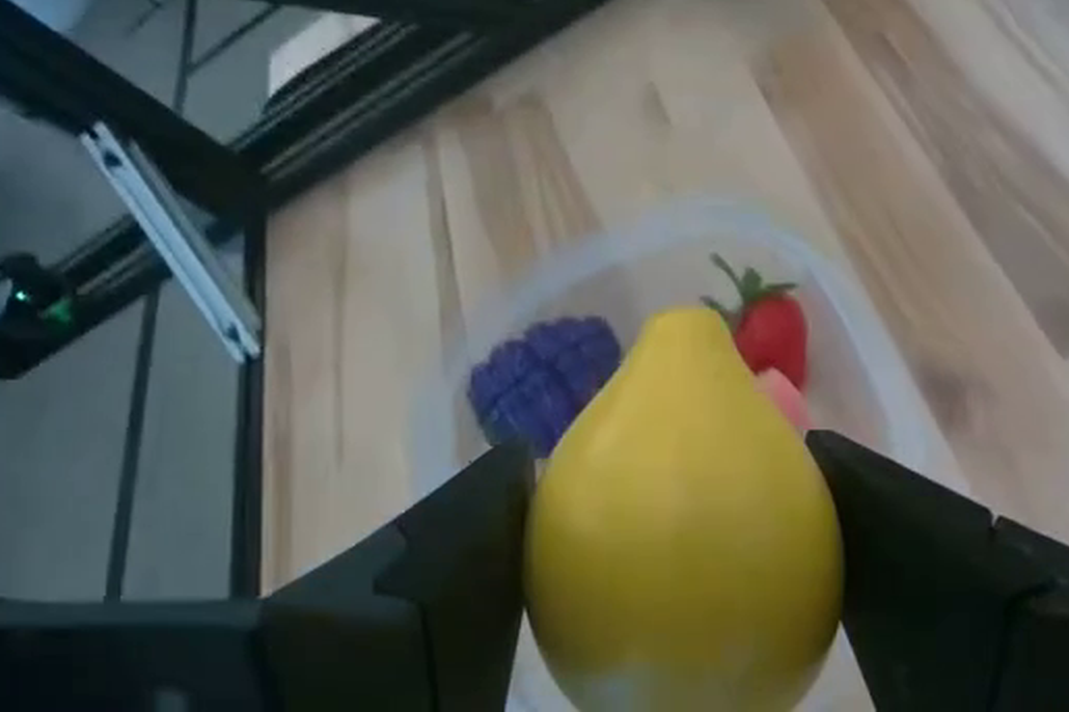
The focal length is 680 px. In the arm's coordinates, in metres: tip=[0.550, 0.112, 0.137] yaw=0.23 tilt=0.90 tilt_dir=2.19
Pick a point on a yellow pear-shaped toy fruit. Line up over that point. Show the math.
Yellow pear-shaped toy fruit: pixel (681, 509)
Going straight down, the gripper lands at: (672, 457)
Offset right in the image ≈ 0.009 m
Offset up in the image ≈ -0.013 m
Image right, in the arm's axes = (cos(yaw), sin(yaw)) = (cos(0.23), sin(0.23)) = (0.974, 0.228)
Image up, in the arm's axes = (-sin(yaw), cos(yaw)) = (-0.228, 0.974)
Move = offset right × image right + offset up × image up = 0.009 × (0.974, 0.228) + (-0.013) × (-0.228, 0.974) = (0.012, -0.011) m
Target = tip + move = (0.550, 0.112) + (0.012, -0.011) = (0.562, 0.101) m
Length of the move = √(0.012² + (-0.011)²) = 0.016 m
Lined up before the move (within 0.02 m)? 0.016 < 0.02, so yes
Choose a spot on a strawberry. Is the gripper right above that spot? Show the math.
Strawberry: pixel (773, 329)
Going straight down, the gripper lands at: (672, 457)
Offset right in the image ≈ -0.002 m
Offset up in the image ≈ 0.074 m
Image right, in the arm's axes = (cos(yaw), sin(yaw)) = (cos(0.23), sin(0.23)) = (0.974, 0.228)
Image up, in the arm's axes = (-sin(yaw), cos(yaw)) = (-0.228, 0.974)
Move = offset right × image right + offset up × image up = -0.002 × (0.974, 0.228) + 0.074 × (-0.228, 0.974) = (-0.019, 0.072) m
Target = tip + move = (0.550, 0.112) + (-0.019, 0.072) = (0.531, 0.184) m
Length of the move = √((-0.019)² + 0.072²) = 0.074 m
Lined up (within 0.02 m)? 0.074 ≥ 0.02, so no
